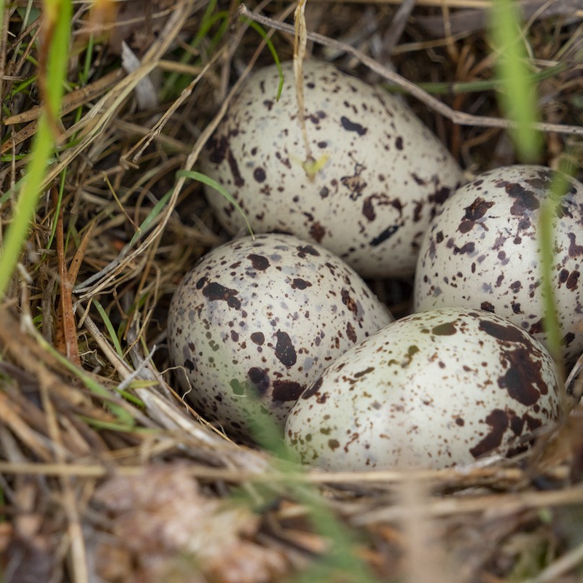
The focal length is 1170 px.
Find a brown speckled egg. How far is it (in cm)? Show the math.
Pixel: (427, 394)
Endpoints: (286, 428), (553, 365)
Span in pixels = √((553 − 286)² + (428 − 365)²) = 274 px
Real span ≈ 4.3 cm
Distance = focal length × real span ÷ span in pixels = 1170 × 4.3 ÷ 274 = 18.4 cm
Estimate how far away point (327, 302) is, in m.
0.20
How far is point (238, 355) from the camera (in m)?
0.20
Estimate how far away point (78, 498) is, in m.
0.15
